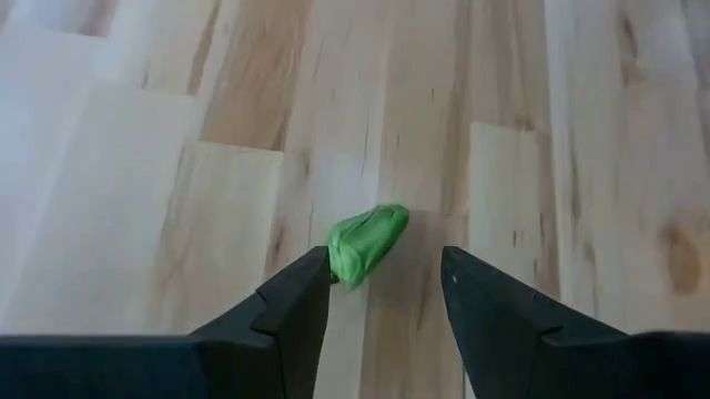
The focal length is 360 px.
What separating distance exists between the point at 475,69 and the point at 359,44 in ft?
0.203

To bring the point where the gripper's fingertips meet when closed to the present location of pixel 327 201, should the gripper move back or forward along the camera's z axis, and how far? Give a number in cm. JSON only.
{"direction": "forward", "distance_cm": 5.0}

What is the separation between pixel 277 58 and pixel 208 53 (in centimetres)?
3.3

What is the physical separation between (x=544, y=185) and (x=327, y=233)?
0.108 m

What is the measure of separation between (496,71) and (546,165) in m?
0.056

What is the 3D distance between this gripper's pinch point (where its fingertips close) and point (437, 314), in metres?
0.057

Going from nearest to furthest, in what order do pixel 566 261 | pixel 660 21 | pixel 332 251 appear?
pixel 332 251 → pixel 566 261 → pixel 660 21

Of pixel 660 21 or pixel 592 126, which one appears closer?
pixel 592 126

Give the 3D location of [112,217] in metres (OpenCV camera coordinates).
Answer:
(-0.101, 0.006, 0.147)

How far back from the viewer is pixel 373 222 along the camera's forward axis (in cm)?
13.9

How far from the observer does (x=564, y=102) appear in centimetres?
18.9

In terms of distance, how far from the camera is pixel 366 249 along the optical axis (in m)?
0.135

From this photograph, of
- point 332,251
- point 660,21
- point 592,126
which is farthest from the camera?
point 660,21

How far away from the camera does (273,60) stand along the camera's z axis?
17.5 cm

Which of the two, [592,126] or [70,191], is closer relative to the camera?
[70,191]

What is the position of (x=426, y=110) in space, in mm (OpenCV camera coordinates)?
(34, -46, 178)

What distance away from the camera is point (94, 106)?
15.8cm

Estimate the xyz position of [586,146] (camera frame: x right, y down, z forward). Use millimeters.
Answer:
(118, -29, 183)

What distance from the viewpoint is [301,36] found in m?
0.181

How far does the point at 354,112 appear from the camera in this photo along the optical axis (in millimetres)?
173

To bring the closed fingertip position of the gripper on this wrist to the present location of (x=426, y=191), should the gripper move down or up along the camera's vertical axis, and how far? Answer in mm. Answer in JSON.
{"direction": "up", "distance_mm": 24}

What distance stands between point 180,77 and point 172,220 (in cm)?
6.9

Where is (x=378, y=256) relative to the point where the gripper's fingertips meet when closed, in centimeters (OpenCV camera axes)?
(-0.2, 0.2, 2.8)

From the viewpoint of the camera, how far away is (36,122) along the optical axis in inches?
6.02

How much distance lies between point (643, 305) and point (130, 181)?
0.236 meters

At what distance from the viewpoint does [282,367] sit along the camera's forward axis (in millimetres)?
56

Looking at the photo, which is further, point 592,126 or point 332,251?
point 592,126
